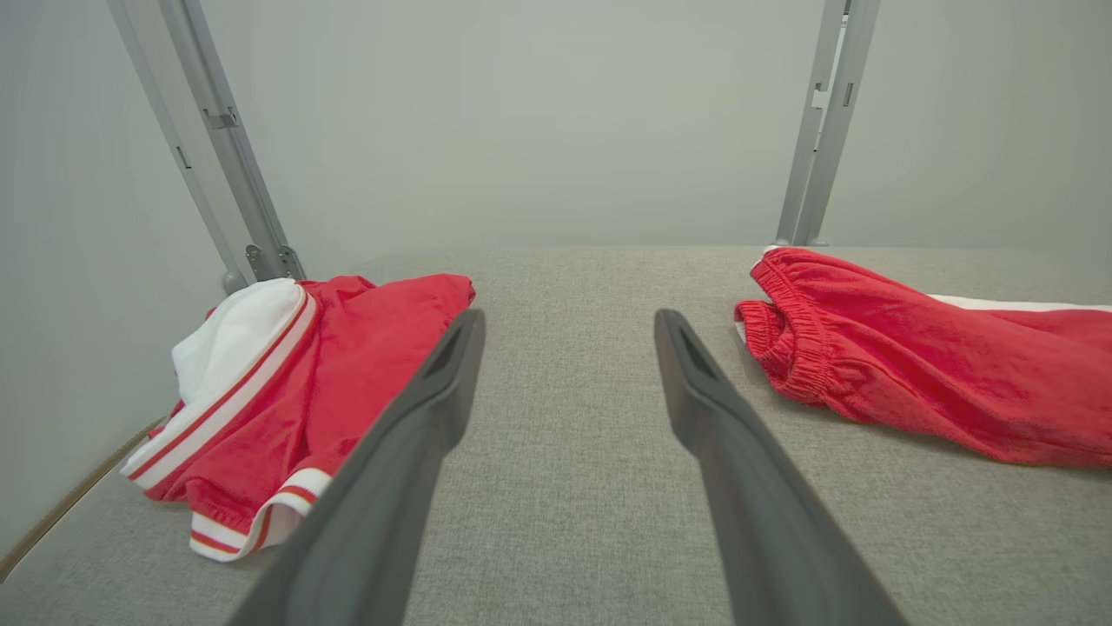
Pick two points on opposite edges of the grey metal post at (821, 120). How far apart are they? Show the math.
Real span: about 7.6 cm
Edge pixels: (803, 116), (848, 126)
Apparent span = sqrt((848 - 803)^2 + (126 - 116)^2) = 46 px
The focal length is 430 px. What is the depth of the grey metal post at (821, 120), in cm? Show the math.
Depth = focal length * real span / apparent span = 430 * 7.6 / 46 = 71.0 cm
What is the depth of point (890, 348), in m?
0.24
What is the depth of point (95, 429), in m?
0.52
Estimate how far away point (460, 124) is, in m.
0.73
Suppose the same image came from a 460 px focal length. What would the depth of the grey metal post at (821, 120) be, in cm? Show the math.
Depth = focal length * real span / apparent span = 460 * 7.6 / 46 = 76.0 cm
